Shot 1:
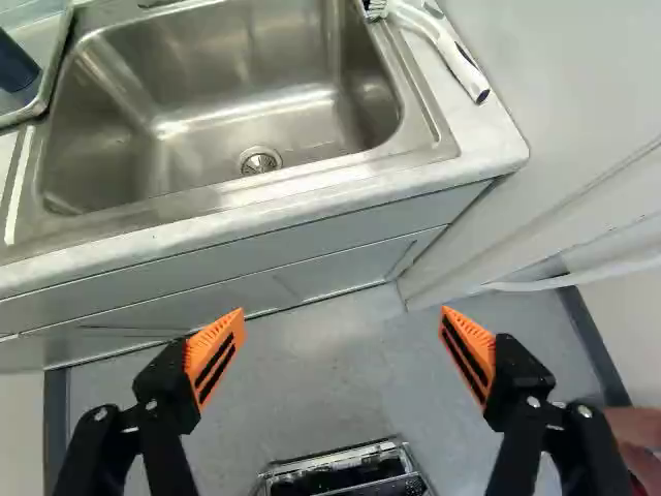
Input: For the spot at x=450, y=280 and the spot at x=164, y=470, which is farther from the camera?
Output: the spot at x=450, y=280
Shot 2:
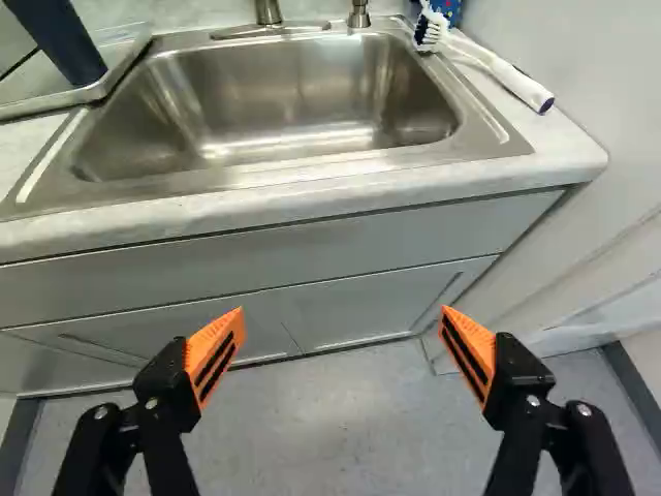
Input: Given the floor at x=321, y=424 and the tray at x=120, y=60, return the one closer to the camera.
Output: the tray
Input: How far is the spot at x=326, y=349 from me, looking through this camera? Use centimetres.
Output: 90.1 centimeters
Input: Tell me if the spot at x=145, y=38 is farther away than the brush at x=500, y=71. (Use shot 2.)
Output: yes
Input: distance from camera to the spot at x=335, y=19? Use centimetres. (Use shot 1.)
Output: 49.8 centimeters
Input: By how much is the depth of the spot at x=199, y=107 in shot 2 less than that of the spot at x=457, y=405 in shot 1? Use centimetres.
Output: 43.4 centimeters
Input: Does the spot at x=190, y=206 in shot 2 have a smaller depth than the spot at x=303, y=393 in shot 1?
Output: yes
